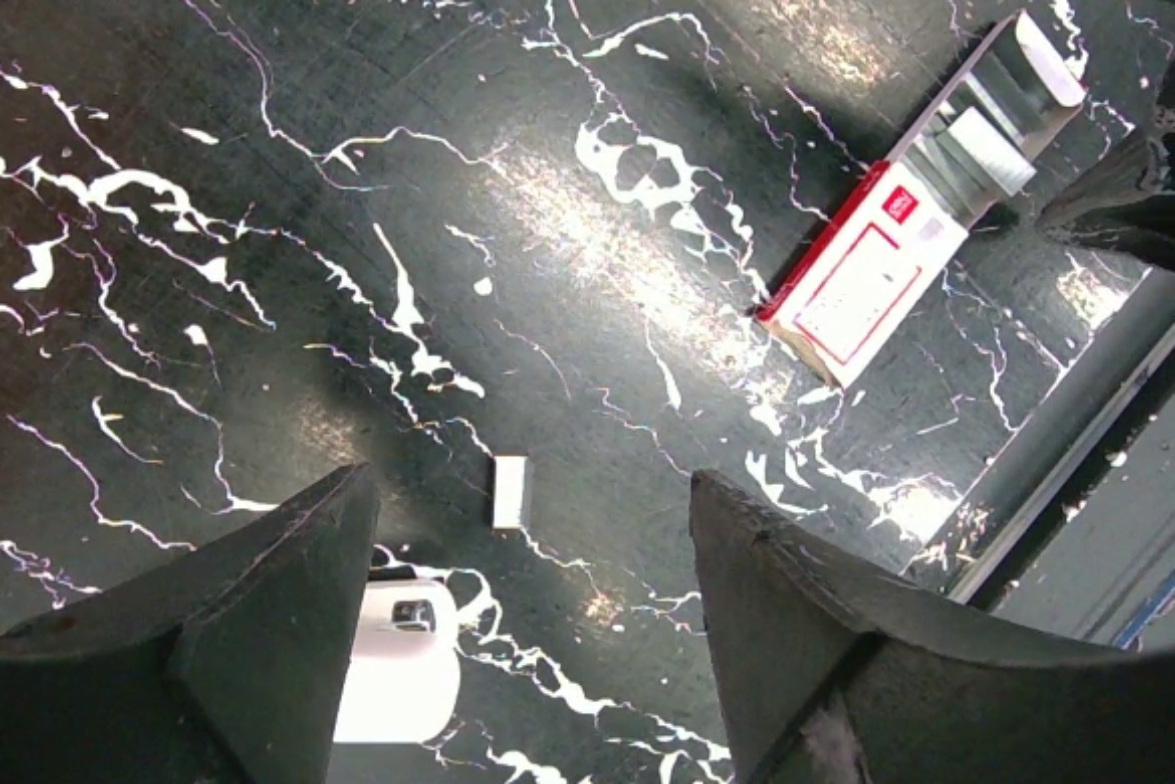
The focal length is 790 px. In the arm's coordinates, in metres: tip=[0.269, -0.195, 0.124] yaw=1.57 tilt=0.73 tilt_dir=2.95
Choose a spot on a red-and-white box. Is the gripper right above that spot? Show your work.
Red-and-white box: pixel (890, 240)
Where the gripper would land: (476, 392)
Offset right in the image ≈ 0.137 m
Offset up in the image ≈ 0.051 m
Image right, in the arm's axes = (cos(yaw), sin(yaw)) = (cos(1.57), sin(1.57)) = (0.001, 1.000)
Image up, in the arm's axes = (-sin(yaw), cos(yaw)) = (-1.000, 0.001)
Move = offset right × image right + offset up × image up = 0.137 × (0.001, 1.000) + 0.051 × (-1.000, 0.001) = (-0.051, 0.137) m
Target = tip + move = (0.269, -0.195) + (-0.051, 0.137) = (0.218, -0.058) m
Length of the move = √((-0.051)² + 0.137²) = 0.146 m
Lined up (within 0.02 m)? 0.146 ≥ 0.02, so no
